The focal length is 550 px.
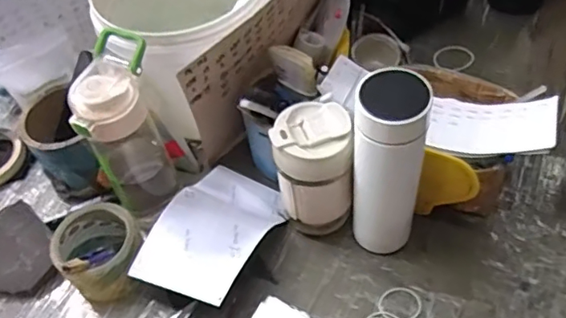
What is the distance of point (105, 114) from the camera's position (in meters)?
0.518

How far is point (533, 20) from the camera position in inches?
31.98

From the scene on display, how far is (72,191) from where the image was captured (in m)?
0.696

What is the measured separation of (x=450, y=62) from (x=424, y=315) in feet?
1.253

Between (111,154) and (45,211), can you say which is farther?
(45,211)

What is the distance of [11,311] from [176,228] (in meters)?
0.211

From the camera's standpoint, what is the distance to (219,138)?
68.9 centimetres

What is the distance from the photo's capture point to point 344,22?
0.673 metres

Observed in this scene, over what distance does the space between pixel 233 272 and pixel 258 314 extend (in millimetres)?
48

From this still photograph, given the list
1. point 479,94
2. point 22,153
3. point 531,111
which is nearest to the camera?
point 531,111

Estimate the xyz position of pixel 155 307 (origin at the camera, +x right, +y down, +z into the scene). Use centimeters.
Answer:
(-14.2, 16.6, 60.9)

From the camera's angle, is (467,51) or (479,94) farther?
(467,51)

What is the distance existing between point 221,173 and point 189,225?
0.399 ft

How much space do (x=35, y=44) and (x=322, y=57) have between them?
348 millimetres

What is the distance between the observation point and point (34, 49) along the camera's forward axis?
65.9 cm

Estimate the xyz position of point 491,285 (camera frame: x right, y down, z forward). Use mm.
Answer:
(222, 135, 582)

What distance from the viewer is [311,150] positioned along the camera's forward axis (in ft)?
1.736

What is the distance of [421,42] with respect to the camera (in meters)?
0.808

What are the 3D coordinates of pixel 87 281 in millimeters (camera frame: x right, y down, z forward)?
(-205, 128, 574)

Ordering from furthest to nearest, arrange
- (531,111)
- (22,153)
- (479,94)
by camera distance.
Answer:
(22,153) → (479,94) → (531,111)

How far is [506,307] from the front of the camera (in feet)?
1.855

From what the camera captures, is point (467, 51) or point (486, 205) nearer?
point (486, 205)

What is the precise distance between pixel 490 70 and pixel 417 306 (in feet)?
1.216
